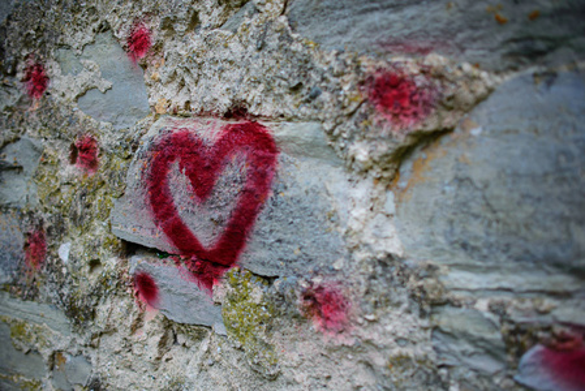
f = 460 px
- the pale gray rock at x=280, y=214 z distance from camera: 48.5 cm
- depth to the point at x=512, y=236: 37.8 cm
- excess range of the point at x=46, y=98 relative to the point at x=366, y=81: 27.5 cm
- distance the point at x=366, y=81 to the pale gray rock at x=280, y=214: 16.0 cm
- the point at x=481, y=67 camera range: 38.9 cm
